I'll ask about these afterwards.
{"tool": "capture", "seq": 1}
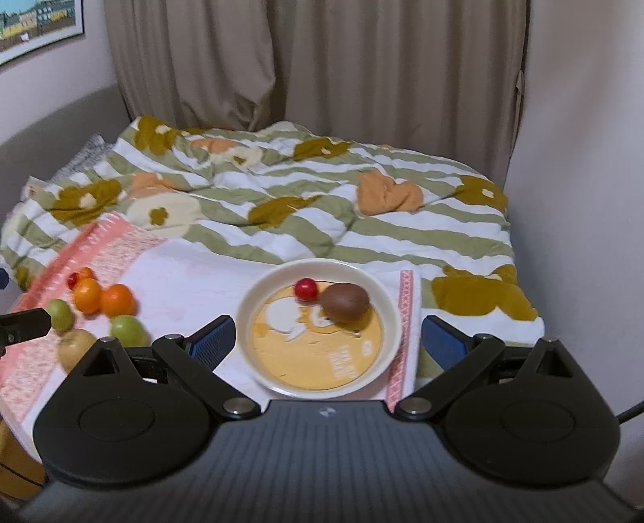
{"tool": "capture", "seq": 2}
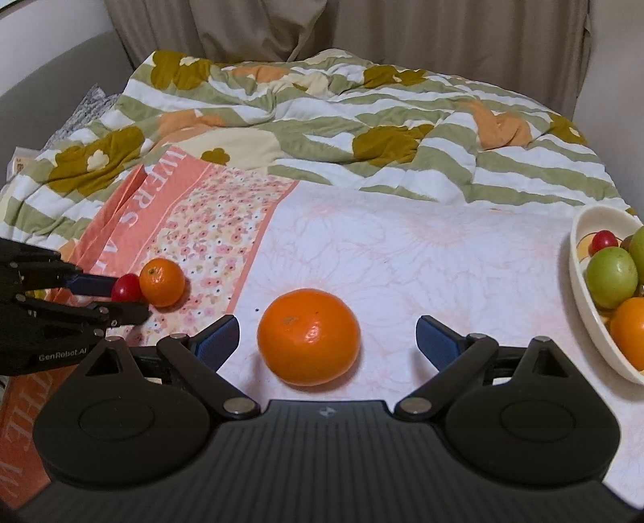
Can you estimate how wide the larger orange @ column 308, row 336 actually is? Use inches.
2.3 inches
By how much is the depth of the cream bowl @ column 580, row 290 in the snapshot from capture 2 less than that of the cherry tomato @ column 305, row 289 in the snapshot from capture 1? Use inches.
8.8 inches
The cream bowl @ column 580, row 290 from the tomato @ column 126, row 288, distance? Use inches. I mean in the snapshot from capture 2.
13.5 inches
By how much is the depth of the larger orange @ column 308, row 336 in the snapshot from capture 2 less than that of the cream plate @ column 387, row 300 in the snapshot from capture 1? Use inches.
8.5 inches
